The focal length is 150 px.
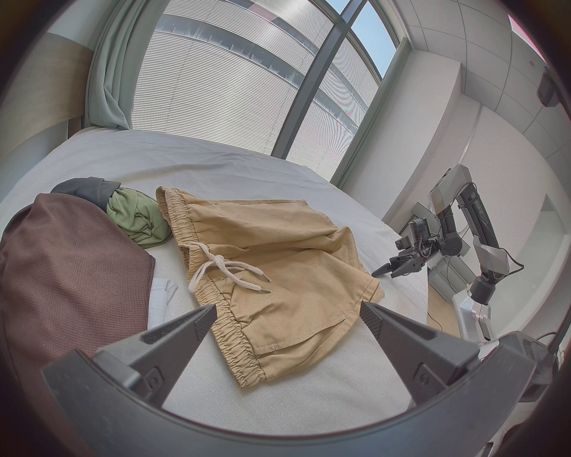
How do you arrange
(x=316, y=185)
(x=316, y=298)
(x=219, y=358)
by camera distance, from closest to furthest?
(x=219, y=358) < (x=316, y=298) < (x=316, y=185)

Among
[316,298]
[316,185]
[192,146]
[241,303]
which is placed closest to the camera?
[241,303]

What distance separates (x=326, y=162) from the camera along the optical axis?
6.068 ft

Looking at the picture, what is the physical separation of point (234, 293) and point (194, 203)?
6.12 inches

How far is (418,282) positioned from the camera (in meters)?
0.481

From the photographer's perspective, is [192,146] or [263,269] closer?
[263,269]

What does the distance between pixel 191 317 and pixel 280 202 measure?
1.480 feet

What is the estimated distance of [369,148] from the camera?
175.5 centimetres

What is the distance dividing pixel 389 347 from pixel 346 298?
0.687 feet

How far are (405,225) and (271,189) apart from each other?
242.5cm

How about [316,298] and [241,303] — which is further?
[316,298]

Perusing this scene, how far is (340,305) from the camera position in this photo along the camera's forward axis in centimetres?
23.7

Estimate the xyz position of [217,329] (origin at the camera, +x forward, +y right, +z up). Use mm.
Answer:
(138, -72, -107)

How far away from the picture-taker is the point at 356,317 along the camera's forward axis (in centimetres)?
21.3

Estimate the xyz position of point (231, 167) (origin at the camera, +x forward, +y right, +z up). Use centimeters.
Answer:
(60.2, -22.4, 25.7)

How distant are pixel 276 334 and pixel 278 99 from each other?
1.585 meters

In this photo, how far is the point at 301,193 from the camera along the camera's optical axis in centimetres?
69.7

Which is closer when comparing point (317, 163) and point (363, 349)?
point (363, 349)

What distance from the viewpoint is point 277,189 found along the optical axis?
60.3cm

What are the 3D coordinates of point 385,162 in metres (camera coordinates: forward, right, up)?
(1.653, 1.287, 0.856)

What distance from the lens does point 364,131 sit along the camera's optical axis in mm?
1651

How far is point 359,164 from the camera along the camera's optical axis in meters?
1.891

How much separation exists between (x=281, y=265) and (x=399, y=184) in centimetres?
204.0
